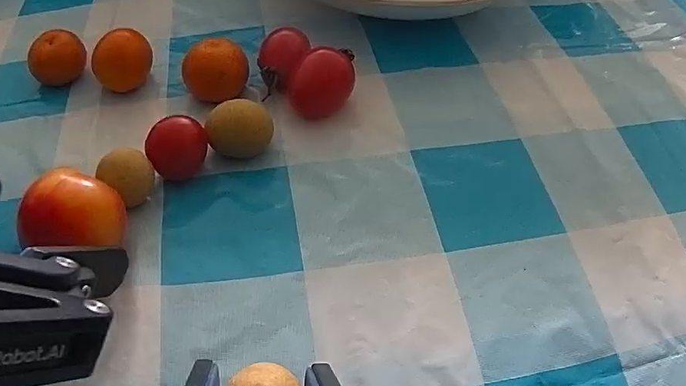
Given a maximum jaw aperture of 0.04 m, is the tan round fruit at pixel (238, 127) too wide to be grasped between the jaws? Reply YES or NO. NO
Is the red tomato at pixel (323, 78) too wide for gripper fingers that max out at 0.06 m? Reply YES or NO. NO
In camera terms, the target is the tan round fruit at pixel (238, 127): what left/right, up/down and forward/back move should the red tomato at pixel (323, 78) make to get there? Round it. left by 0.04 m, down by 0.02 m, back by 0.01 m
